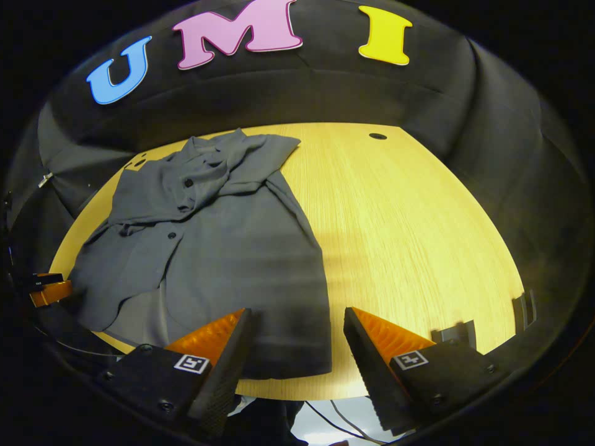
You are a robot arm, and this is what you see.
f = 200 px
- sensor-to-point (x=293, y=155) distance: 41.7 cm
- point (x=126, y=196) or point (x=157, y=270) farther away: point (x=126, y=196)
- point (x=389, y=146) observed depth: 44.8 cm
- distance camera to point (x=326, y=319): 17.0 cm
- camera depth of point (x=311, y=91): 47.6 cm
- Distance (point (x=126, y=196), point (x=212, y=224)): 21.7 cm
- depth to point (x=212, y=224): 27.2 cm
